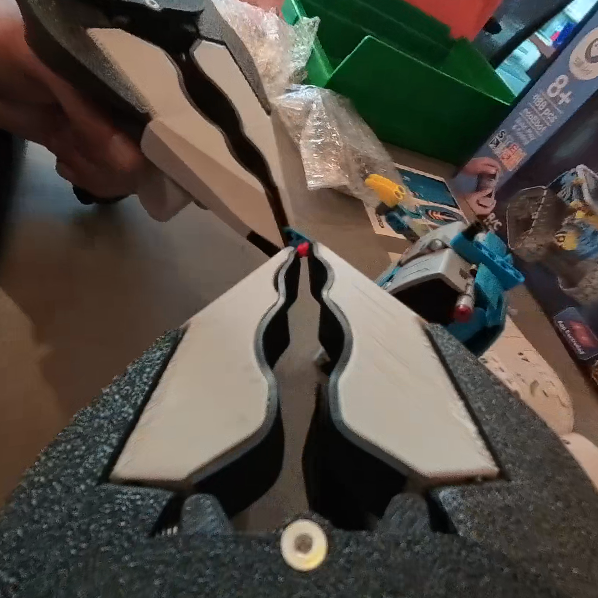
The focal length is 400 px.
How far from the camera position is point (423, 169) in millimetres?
512

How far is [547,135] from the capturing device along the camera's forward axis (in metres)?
0.419

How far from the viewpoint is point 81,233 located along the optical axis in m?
0.240

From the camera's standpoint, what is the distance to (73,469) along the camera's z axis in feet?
0.217

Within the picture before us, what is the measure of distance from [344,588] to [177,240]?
24.8cm

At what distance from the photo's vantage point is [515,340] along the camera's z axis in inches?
14.53

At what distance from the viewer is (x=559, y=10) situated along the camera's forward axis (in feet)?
3.019

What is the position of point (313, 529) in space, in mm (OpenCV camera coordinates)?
(2, 30, 52)

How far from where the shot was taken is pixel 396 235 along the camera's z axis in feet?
1.297

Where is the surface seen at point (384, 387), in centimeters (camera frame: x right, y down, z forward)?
(1.7, 1.7, 7.9)

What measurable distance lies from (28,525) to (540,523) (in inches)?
2.90

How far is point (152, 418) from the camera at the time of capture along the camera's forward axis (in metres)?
0.074

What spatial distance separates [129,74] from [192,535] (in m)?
0.147

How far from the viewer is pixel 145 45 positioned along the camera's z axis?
150 mm

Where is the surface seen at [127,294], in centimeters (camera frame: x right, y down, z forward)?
(-9.8, -0.3, 23.2)
